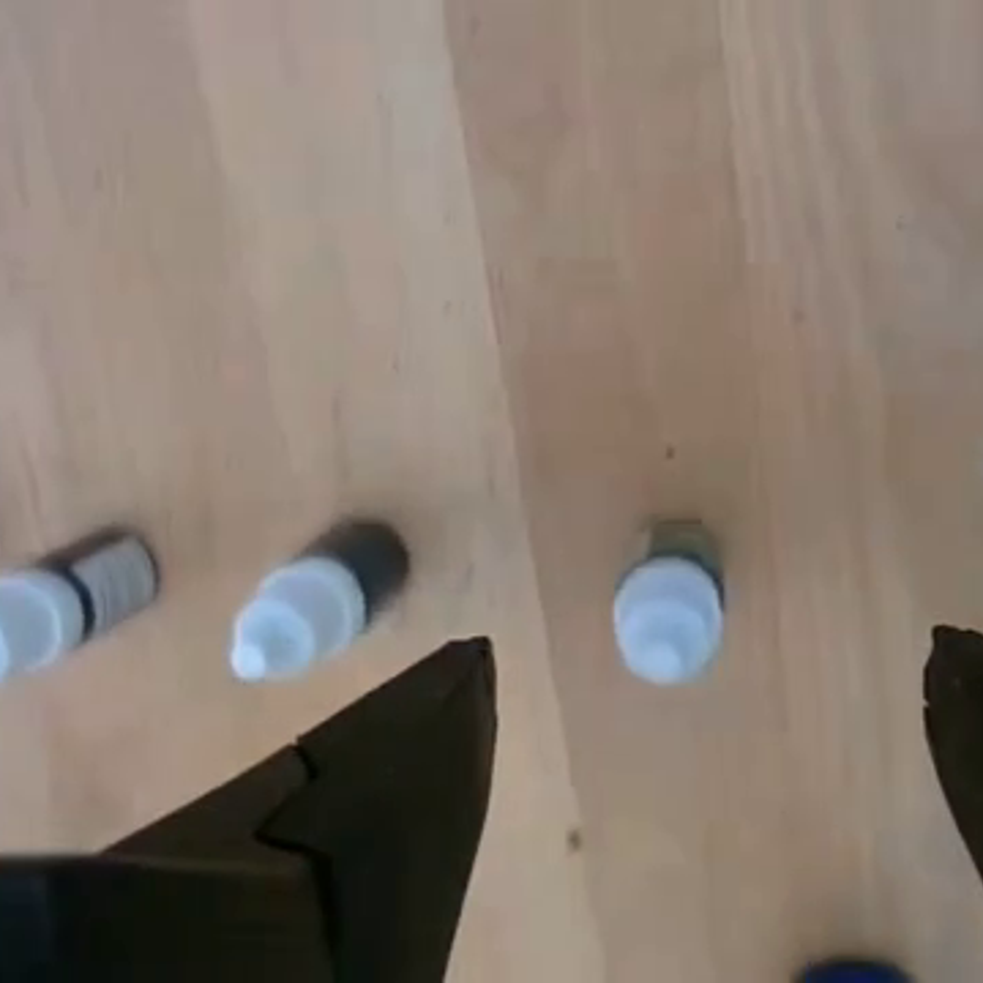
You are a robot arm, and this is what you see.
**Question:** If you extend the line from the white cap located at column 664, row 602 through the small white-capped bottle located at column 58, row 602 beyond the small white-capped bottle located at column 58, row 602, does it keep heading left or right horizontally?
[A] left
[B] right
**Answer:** [A] left

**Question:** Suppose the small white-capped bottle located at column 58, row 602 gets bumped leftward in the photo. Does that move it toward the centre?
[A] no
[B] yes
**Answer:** [A] no

